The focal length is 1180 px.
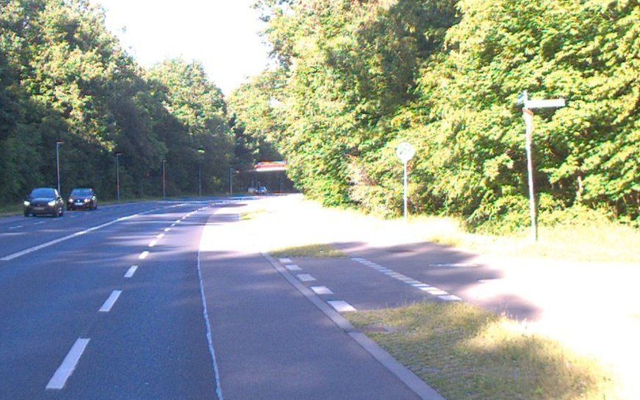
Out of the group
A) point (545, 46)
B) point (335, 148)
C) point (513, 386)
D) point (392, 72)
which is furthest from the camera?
point (335, 148)

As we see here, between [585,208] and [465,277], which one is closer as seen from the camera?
[465,277]

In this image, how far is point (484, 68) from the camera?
3242cm

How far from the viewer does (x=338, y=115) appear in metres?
52.8

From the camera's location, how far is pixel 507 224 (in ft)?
108

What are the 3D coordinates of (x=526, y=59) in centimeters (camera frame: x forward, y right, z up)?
(3103, 527, 344)

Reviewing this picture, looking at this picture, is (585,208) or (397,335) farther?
(585,208)

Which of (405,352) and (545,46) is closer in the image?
(405,352)

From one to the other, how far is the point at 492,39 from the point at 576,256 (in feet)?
26.1

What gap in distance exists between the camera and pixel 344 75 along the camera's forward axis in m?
52.9

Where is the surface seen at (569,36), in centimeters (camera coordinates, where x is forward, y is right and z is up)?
(2931, 601, 378)

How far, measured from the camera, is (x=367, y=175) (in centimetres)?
5665

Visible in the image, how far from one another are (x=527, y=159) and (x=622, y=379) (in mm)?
23046

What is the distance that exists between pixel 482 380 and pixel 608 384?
1037 mm

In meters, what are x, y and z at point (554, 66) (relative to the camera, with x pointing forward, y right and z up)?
(30.45, 5.86, 3.20)

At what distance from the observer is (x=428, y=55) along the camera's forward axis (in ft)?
172

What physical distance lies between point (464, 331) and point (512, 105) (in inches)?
772

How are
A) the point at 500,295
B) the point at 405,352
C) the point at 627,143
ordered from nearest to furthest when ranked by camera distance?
the point at 405,352, the point at 500,295, the point at 627,143

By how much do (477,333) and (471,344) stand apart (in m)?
0.97

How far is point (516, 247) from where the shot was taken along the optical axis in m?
26.7

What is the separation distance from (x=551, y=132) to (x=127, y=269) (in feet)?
41.3

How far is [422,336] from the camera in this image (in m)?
12.8

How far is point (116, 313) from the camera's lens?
14491 millimetres
